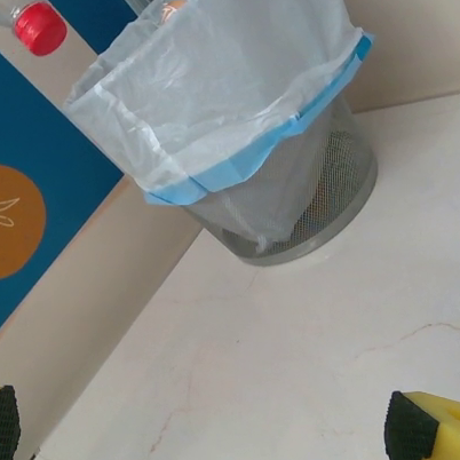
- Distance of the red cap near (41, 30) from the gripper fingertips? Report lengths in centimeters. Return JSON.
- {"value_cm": 30.3}
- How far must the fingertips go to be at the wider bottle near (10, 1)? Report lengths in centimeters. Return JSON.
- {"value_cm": 32.5}
